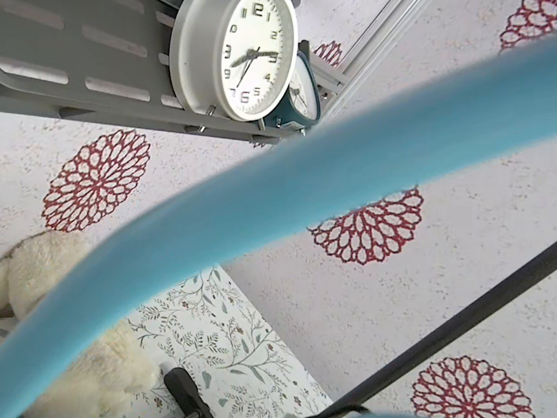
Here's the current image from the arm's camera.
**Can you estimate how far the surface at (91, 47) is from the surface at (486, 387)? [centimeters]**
86.2 centimeters.

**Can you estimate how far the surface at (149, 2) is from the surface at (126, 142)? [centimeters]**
21.7 centimeters.

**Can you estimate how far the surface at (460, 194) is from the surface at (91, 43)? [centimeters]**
74.1 centimeters.

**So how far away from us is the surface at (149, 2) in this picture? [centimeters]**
35.9 centimeters.

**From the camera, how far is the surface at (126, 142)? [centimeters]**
53.9 centimeters.

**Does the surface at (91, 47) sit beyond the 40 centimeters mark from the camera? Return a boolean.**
False

